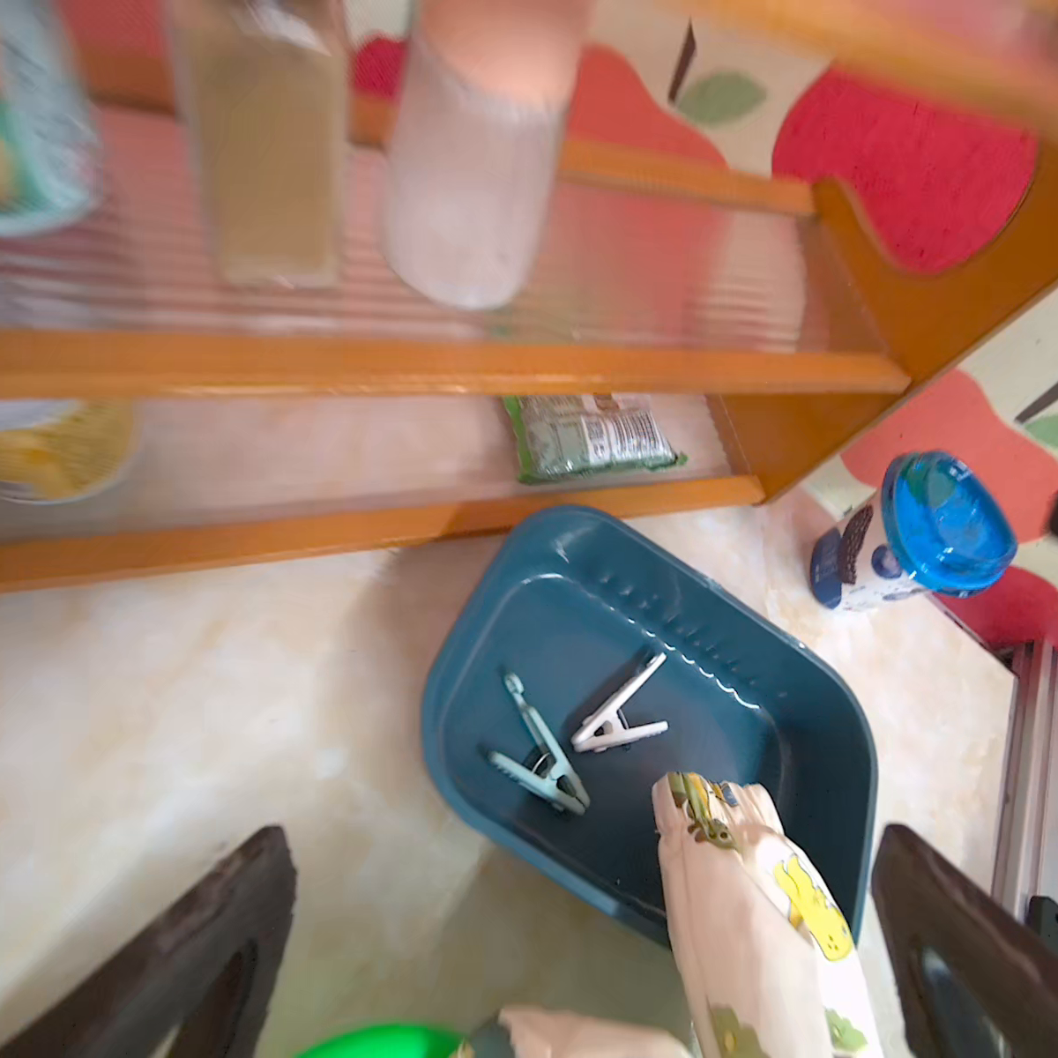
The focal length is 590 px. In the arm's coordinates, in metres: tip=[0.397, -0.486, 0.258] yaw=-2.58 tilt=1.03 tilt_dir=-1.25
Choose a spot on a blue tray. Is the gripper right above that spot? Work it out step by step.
Blue tray: at (582, 600)
Where the gripper would land: (407, 867)
Offset right in the picture ≈ 0.087 m
Offset up in the picture ≈ 0.138 m
Picture right, in the arm's axes = (cos(yaw), sin(yaw)) = (cos(-2.58), sin(-2.58)) = (-0.846, -0.533)
Picture up, in the arm's axes = (-sin(yaw), cos(yaw)) = (0.533, -0.846)
Move = offset right * picture right + offset up * picture up = 0.087 * (-0.846, -0.533) + 0.138 * (0.533, -0.846) = (0.000, -0.163) m
Goal = tip + move = (0.397, -0.486) + (0.000, -0.163) = (0.397, -0.649) m
Length of the move = sqrt(0.000^2 + (-0.163)^2) = 0.163 m
Lined up (within 0.02 m)? 0.163 >= 0.02, so no
